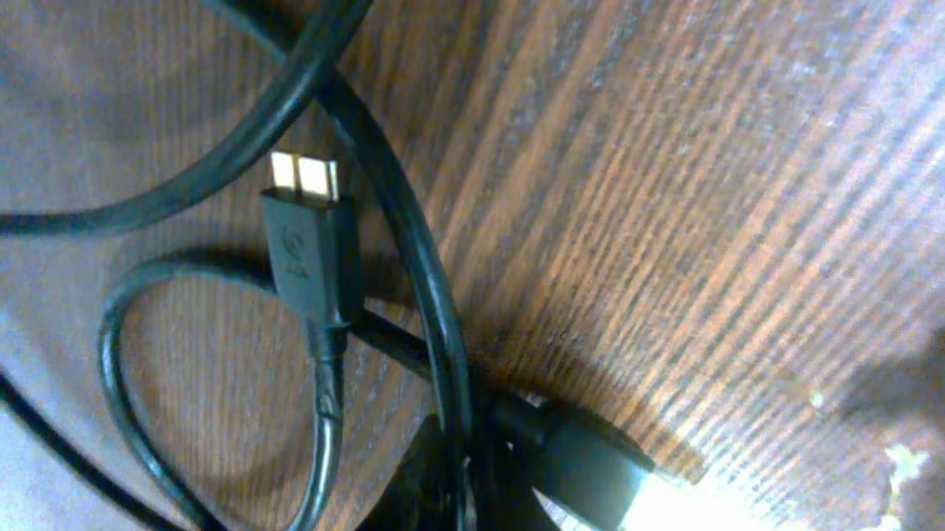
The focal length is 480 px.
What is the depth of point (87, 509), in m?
0.192
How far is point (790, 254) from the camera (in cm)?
6.3
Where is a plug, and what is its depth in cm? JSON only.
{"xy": [310, 216], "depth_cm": 7.3}
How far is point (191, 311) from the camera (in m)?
0.114
